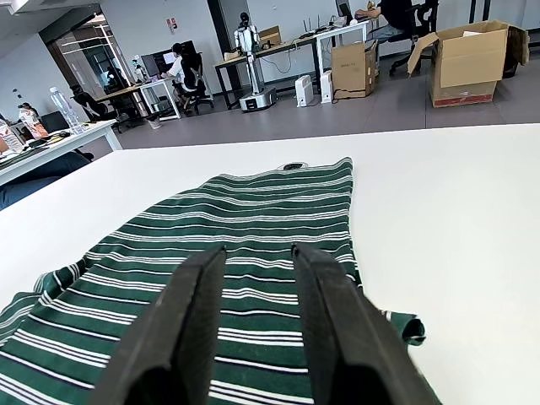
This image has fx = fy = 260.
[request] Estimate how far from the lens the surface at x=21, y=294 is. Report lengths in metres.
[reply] 0.288
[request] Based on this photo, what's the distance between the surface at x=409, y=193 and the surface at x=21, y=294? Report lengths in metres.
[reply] 0.451
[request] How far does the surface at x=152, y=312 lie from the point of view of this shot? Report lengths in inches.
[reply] 2.5
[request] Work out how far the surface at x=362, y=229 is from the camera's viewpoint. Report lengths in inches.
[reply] 10.2
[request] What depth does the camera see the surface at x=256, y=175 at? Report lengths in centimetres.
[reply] 41.8
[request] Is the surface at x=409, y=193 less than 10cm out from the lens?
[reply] no
